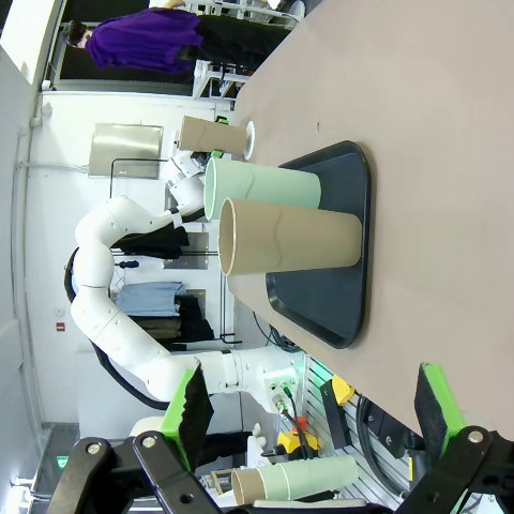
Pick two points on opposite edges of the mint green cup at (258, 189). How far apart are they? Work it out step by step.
Actual span ~ 16.8 cm
Endpoints: (205, 189), (320, 189)
Apparent span = 320 - 205 = 115 px
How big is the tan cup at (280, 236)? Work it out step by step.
Actual span ~ 16.7 cm
Endpoints: (220, 236), (361, 236)
Apparent span = 361 - 220 = 141 px
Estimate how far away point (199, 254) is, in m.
4.28
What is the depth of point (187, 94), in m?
4.03
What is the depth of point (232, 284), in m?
1.05
